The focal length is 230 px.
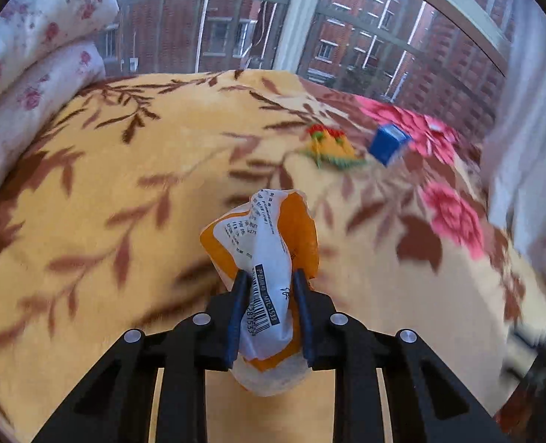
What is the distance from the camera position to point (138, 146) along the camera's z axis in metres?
0.231

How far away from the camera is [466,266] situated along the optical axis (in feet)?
0.831

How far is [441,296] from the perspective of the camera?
210 millimetres

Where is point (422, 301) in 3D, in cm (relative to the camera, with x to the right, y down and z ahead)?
(16.4, 8.8, 20.0)

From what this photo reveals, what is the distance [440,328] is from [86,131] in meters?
0.500

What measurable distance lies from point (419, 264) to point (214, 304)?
10.02 inches

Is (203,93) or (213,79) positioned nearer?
(203,93)

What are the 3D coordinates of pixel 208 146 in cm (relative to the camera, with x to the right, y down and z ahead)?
(-7.8, -9.2, 26.0)

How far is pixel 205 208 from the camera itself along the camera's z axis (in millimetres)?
203

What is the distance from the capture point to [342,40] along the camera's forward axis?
457 millimetres

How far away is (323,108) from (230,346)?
1.500 feet

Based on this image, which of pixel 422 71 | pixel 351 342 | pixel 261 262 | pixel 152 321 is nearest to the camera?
pixel 351 342

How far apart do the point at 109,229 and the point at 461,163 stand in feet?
2.522

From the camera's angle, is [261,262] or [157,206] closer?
[261,262]

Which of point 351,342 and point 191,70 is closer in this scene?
point 351,342

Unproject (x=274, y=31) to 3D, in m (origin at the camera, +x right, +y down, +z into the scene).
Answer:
(0.004, -0.445, 0.398)

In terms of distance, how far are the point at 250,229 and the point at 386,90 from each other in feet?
2.363

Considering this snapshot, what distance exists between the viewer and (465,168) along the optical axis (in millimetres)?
466

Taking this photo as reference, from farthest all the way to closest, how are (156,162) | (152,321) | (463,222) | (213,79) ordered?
(213,79) → (463,222) → (156,162) → (152,321)

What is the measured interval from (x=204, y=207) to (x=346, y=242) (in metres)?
0.145

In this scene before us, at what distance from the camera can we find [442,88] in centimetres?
52.9

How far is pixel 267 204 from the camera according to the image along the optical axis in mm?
119

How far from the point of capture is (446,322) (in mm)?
180
